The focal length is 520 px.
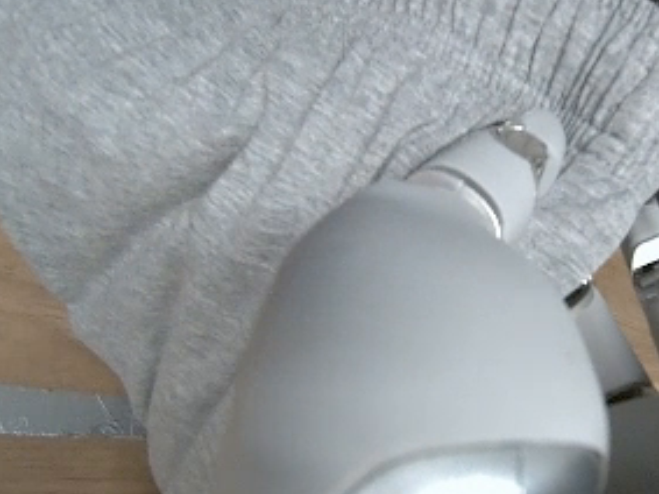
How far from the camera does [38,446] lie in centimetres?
25.7

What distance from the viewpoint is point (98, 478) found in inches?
10.21

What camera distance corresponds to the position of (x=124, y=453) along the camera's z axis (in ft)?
0.876

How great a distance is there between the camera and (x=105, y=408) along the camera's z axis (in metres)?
0.270

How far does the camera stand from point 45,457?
256 mm
